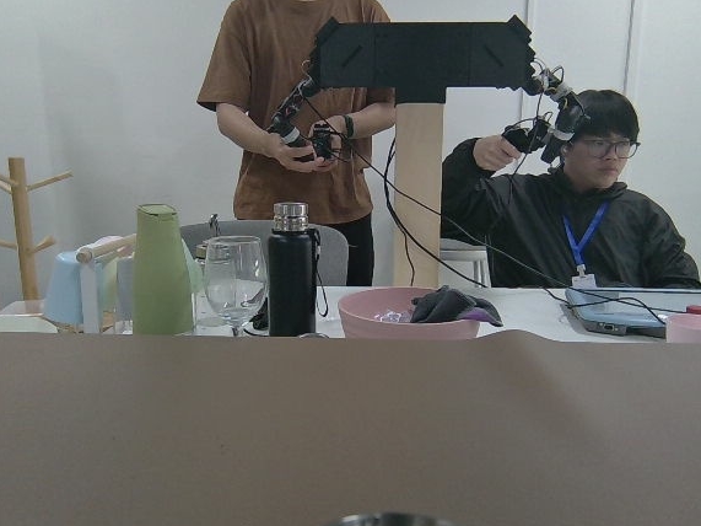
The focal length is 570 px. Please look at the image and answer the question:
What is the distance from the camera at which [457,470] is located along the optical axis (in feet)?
1.17

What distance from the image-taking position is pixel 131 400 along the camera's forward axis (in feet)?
1.50

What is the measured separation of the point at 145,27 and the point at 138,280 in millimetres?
2113

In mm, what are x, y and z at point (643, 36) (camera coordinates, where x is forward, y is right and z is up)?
(2410, 1230, 950)

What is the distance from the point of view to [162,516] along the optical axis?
1.013 feet

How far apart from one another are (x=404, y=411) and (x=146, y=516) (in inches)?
7.93

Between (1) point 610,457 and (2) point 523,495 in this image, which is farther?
(1) point 610,457

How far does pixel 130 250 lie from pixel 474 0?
6.791ft

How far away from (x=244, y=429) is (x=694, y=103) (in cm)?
268.1

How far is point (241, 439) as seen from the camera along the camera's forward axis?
0.39 metres

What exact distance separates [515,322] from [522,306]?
0.12 meters

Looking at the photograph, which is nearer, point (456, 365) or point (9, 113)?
point (456, 365)

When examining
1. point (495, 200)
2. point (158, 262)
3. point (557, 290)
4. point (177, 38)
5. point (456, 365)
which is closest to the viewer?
point (456, 365)

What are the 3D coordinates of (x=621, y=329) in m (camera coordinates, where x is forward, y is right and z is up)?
(0.953, 0.453, -0.112)

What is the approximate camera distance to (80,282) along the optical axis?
2.437 ft

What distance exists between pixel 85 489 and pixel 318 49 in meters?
0.98

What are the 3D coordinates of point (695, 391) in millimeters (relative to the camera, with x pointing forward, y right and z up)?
(472, 287, -107)

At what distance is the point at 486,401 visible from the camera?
0.45 meters

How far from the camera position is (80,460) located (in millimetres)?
366

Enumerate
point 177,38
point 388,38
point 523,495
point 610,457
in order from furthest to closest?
point 177,38 → point 388,38 → point 610,457 → point 523,495

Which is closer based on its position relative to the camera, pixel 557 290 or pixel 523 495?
pixel 523 495

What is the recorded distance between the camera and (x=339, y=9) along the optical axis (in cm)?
153.7

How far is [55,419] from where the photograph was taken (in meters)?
0.42
